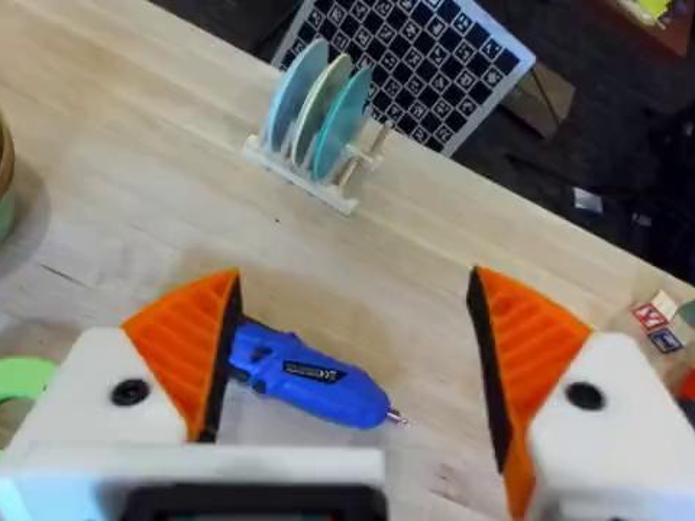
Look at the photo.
(1) closer one? point (543, 191) / the blue screwdriver located at (307, 378)
Answer in JSON.
Solution: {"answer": "blue screwdriver located at (307, 378)"}
(2) Now determine: point (252, 280) or point (439, 165), which is farther from the camera? Answer in JSON.
Solution: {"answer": "point (439, 165)"}
(3) quick q: point (291, 361) under 70 centimeters from the cam? Answer in JSON.
Solution: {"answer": true}
